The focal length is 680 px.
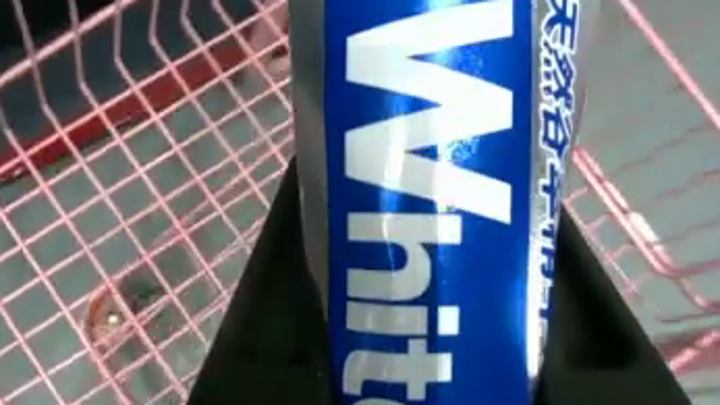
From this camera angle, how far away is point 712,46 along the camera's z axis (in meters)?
1.22

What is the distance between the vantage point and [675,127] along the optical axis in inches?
46.14

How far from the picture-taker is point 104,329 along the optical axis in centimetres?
86.4

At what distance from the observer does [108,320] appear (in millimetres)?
858

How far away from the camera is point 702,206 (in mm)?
1145

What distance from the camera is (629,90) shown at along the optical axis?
117.4cm

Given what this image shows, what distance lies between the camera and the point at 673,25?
3.994 ft
